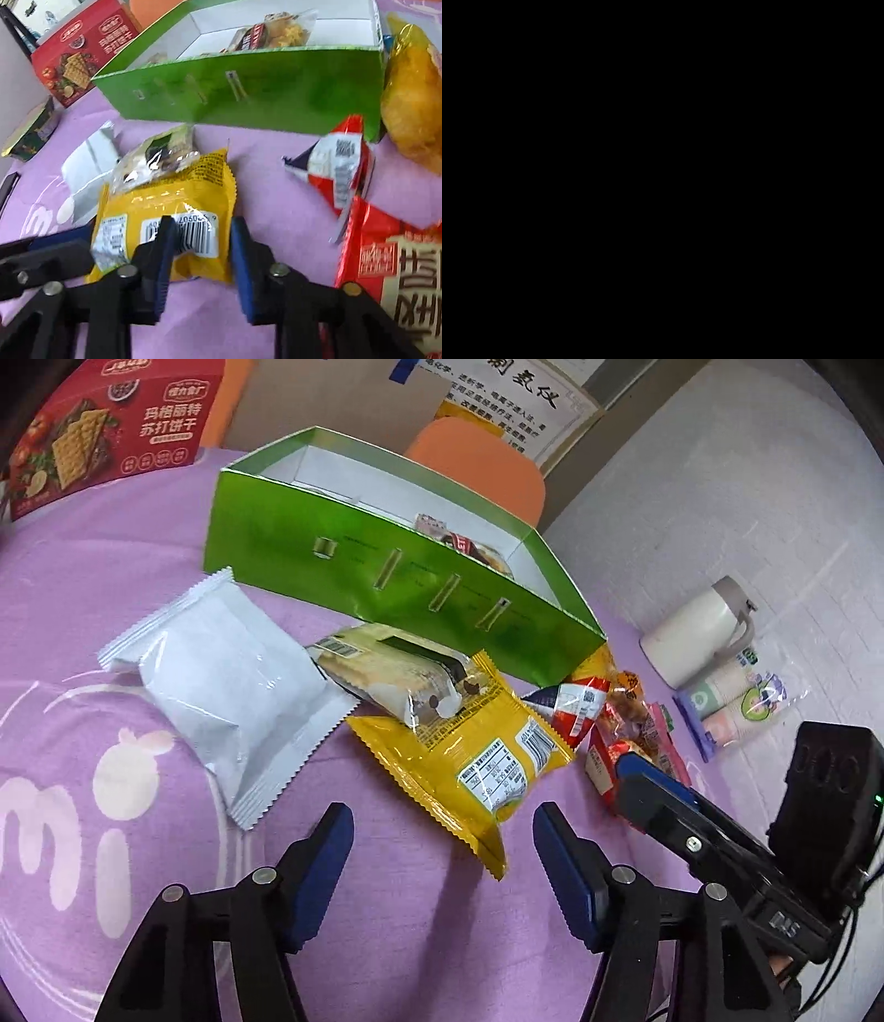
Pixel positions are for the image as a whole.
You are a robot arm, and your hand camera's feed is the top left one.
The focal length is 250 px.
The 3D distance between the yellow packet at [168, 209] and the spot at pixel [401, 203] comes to 5 inches.
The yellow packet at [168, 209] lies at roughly 5 inches from the camera.
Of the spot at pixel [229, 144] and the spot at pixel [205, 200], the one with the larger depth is the spot at pixel [229, 144].
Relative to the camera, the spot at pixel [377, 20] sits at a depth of 4 inches.
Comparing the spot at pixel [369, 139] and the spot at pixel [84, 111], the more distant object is the spot at pixel [84, 111].
